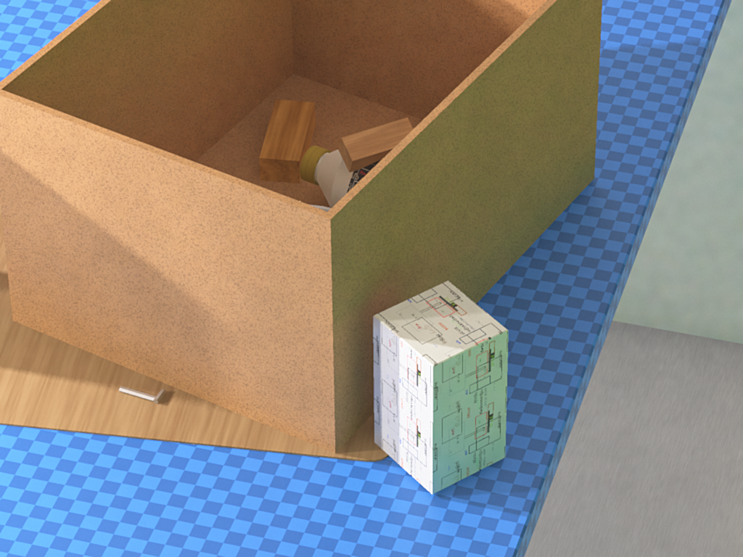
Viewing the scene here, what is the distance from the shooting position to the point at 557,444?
2.338 metres

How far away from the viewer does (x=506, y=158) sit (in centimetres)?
242.0

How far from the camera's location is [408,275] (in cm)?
233.5

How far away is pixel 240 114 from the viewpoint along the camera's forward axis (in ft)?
8.693

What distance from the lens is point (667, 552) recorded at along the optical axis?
3286 millimetres

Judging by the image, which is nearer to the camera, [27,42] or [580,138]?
[580,138]

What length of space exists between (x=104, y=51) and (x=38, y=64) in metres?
0.088

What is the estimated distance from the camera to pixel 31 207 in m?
2.363

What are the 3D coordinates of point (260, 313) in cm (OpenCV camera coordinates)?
(-8.1, 2.6, 228.6)

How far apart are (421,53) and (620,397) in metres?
0.956

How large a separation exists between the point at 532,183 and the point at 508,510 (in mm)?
318

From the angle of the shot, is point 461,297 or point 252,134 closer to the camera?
point 461,297

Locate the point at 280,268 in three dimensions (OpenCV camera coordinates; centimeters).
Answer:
(-6.5, -0.7, 224.7)

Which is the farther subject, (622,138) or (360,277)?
(622,138)

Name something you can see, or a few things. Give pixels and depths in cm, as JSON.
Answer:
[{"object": "hex key", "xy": [143, 394], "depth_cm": 237.5}, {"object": "box", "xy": [440, 386], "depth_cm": 223.0}]

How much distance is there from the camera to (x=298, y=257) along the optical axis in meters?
2.230

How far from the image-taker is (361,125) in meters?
2.647

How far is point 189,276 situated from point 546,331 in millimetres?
304
